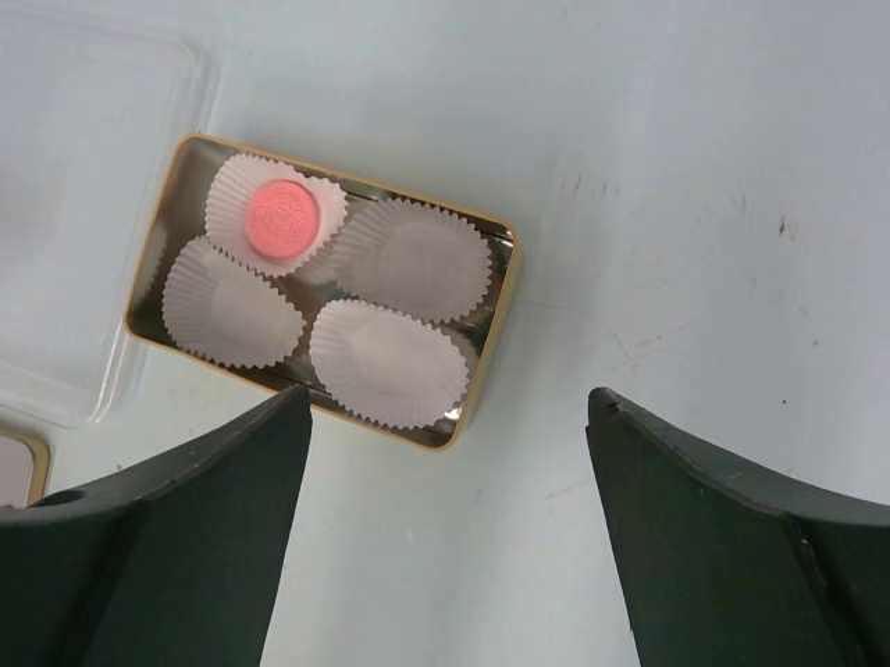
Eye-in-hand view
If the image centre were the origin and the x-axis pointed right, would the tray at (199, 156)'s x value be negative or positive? Negative.
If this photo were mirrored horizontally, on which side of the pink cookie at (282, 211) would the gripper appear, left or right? Left.
